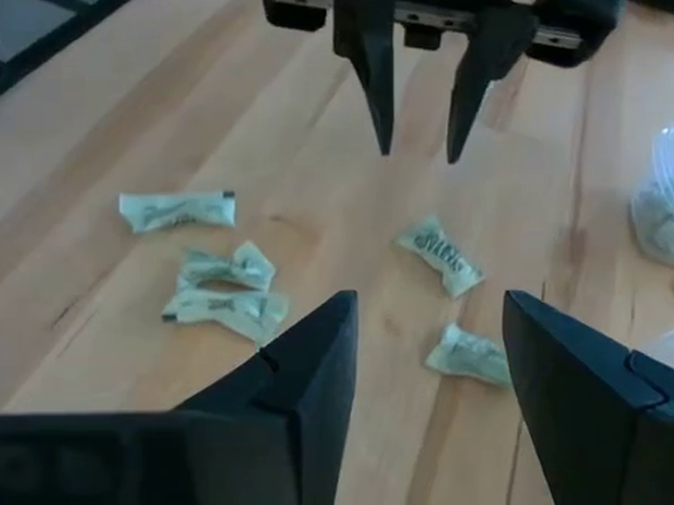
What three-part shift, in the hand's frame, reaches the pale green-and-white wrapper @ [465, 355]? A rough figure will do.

0.03 meters to the right, 0.09 meters down, 0.11 meters forward

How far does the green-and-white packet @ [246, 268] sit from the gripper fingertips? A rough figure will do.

approx. 0.17 meters

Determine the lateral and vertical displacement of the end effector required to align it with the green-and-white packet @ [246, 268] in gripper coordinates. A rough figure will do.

0.09 meters to the left, 0.05 meters down

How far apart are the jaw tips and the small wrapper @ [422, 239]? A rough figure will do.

approx. 0.18 meters

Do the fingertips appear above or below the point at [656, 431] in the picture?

above

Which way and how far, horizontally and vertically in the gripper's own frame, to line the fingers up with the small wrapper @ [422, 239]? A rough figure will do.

0.01 meters to the right, 0.05 meters down

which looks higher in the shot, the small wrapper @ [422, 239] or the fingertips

the small wrapper @ [422, 239]

